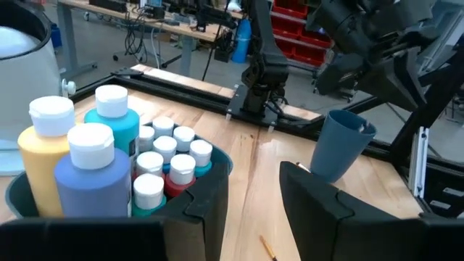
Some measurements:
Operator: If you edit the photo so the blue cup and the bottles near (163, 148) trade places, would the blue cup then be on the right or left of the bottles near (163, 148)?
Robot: left
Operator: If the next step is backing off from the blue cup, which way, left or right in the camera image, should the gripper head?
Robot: left
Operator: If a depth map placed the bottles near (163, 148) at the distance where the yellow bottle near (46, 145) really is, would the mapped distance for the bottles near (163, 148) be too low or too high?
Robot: too low
